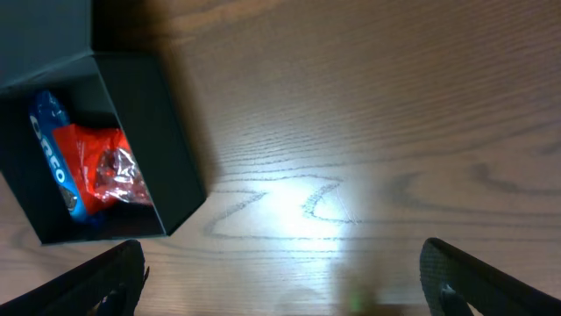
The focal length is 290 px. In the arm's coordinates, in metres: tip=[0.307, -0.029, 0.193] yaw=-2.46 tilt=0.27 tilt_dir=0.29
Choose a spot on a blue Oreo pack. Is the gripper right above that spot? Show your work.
Blue Oreo pack: pixel (47, 112)
Going straight down, the gripper lands at: (330, 127)
Gap right in the picture ≈ -0.331 m
Gap up in the picture ≈ 0.003 m
Picture right, in the arm's axes = (cos(yaw), sin(yaw)) = (cos(-2.46), sin(-2.46)) = (-0.777, -0.630)
Picture up, in the arm's axes = (-sin(yaw), cos(yaw)) = (0.630, -0.777)
Move = gap right * picture right + gap up * picture up = -0.331 * (-0.777, -0.630) + 0.003 * (0.630, -0.777) = (0.259, 0.206) m
New position = tip + move = (0.307, -0.029) + (0.259, 0.206) = (0.566, 0.177) m
Distance to move = sqrt(0.259^2 + 0.206^2) = 0.331 m
Lined up (within 0.02 m)? 0.331 >= 0.02, so no
